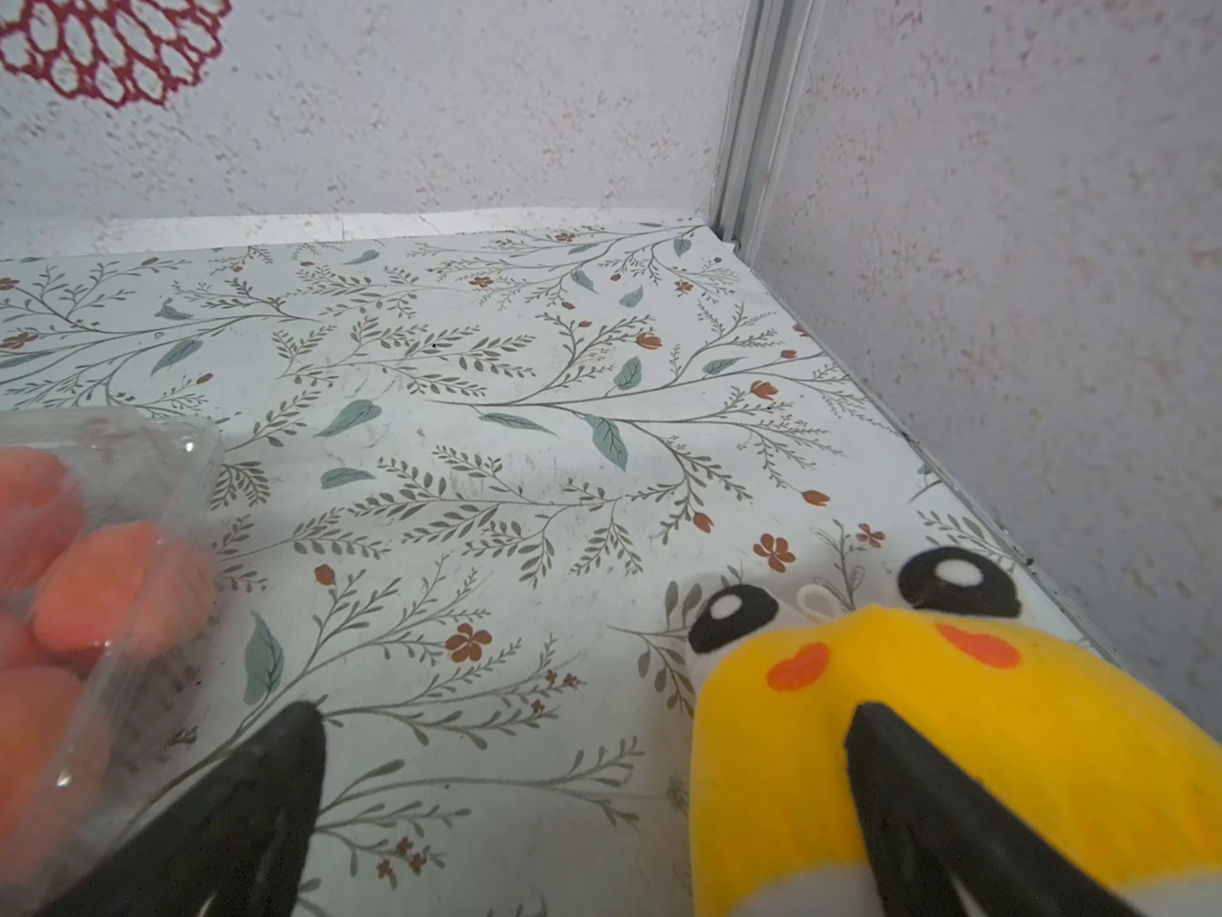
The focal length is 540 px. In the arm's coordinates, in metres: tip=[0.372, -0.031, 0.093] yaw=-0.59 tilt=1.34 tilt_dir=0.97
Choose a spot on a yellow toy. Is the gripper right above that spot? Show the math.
Yellow toy: at (1133, 826)
Spot straight below the gripper: (583, 877)
Gap right in the picture ≈ 0.081 m
Gap up in the picture ≈ -0.015 m (as if seen from straight overhead; perspective puts the point's pixel above the landing spot)
Picture right, in the arm's axes = (cos(yaw), sin(yaw)) = (cos(-0.59), sin(-0.59)) = (0.831, -0.556)
Picture up, in the arm's axes = (-sin(yaw), cos(yaw)) = (0.556, 0.831)
Move = gap right * picture right + gap up * picture up = 0.081 * (0.831, -0.556) + (-0.015) * (0.556, 0.831) = (0.059, -0.058) m
Target = tip + move = (0.372, -0.031) + (0.059, -0.058) = (0.431, -0.089) m
Length of the move = sqrt(0.059^2 + (-0.058)^2) = 0.083 m
Lined up (within 0.02 m)? 0.083 >= 0.02, so no
